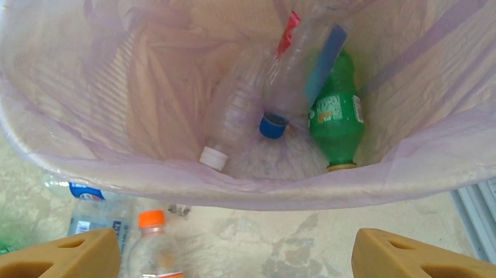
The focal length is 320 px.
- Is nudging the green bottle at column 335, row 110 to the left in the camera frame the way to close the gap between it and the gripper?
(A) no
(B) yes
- B
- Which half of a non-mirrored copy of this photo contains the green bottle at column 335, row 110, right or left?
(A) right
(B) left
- A
